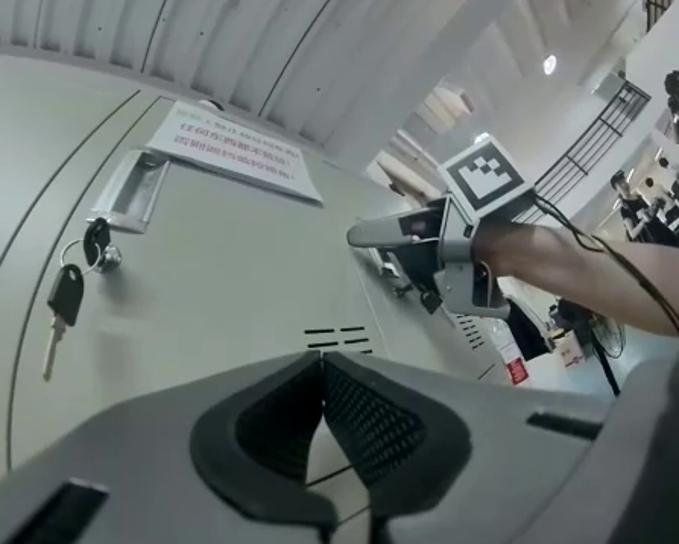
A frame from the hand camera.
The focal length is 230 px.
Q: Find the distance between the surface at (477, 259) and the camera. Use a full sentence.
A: The surface at (477, 259) appears at a camera distance of 19.5 cm.
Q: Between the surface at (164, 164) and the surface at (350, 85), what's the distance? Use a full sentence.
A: Between the surface at (164, 164) and the surface at (350, 85), the distance is 146.6 cm.
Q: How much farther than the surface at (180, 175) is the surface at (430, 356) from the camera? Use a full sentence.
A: Depth-wise, the surface at (430, 356) exceeds the surface at (180, 175) by 8.5 cm.
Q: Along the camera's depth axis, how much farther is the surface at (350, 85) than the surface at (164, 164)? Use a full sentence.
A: The surface at (350, 85) is more remote from the camera than the surface at (164, 164) by 98.8 cm.
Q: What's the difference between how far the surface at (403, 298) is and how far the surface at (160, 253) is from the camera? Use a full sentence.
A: The surface at (403, 298) sits deeper in the scene than the surface at (160, 253), by 16.0 cm.
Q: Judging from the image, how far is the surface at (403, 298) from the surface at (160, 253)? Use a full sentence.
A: The Euclidean distance from the surface at (403, 298) to the surface at (160, 253) measures 26.3 cm.
